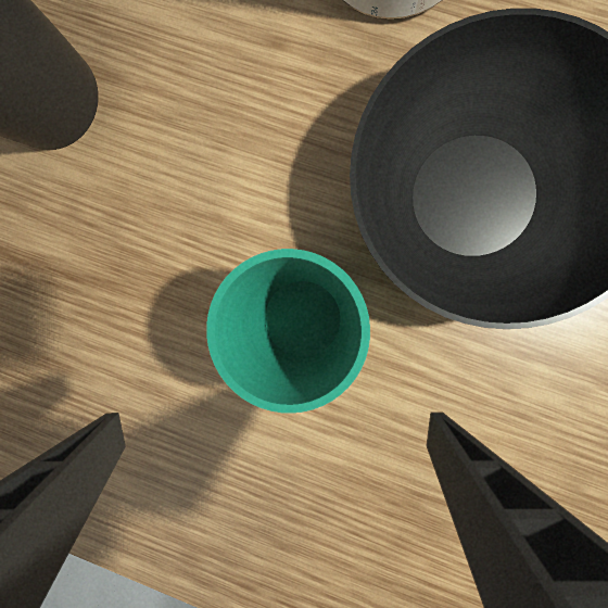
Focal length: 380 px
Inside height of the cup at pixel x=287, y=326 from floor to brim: 2 inches
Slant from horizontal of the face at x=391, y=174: 40°
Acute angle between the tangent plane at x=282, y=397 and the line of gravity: 6°
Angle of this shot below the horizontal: 85°
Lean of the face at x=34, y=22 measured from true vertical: 3°
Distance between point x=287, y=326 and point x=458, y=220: 3 inches
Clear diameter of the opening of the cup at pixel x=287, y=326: 2 inches
